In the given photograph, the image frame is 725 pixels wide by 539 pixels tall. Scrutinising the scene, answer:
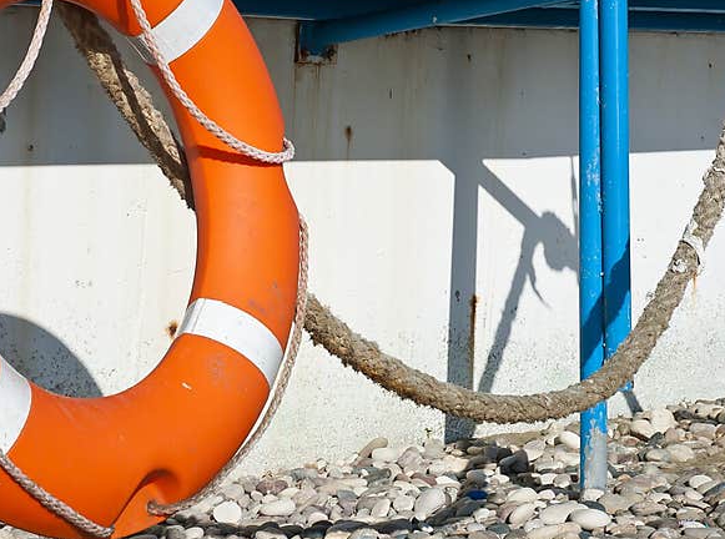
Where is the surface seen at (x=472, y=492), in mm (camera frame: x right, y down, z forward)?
(338, 688, 3936)

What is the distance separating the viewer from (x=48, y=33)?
363cm

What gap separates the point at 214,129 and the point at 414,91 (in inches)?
91.5

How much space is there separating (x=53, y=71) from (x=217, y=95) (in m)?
1.58

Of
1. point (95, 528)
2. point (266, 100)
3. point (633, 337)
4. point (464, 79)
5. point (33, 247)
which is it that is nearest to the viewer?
point (95, 528)

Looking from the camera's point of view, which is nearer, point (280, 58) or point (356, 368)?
point (356, 368)

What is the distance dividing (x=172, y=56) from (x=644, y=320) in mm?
1355

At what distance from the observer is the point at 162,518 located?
209cm

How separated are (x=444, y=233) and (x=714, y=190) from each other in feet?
5.26

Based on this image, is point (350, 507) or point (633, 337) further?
point (350, 507)

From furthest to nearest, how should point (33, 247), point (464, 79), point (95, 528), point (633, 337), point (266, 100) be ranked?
point (464, 79)
point (33, 247)
point (633, 337)
point (266, 100)
point (95, 528)

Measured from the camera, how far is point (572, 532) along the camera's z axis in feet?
11.2

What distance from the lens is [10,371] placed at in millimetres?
1940

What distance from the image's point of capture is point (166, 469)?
2.08 meters

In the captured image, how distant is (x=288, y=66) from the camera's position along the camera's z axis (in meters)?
4.17

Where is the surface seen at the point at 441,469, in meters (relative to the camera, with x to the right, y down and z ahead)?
(0.26, 0.66, 4.17)

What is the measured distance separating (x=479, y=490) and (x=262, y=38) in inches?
63.6

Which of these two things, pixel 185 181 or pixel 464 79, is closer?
pixel 185 181

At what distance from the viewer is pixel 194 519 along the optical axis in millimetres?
3691

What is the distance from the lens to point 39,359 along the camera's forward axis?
3.69m

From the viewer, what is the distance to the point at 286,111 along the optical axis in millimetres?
4149

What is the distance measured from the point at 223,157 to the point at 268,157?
0.08m

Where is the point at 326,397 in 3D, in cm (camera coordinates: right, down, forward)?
(-12, 43, 426)
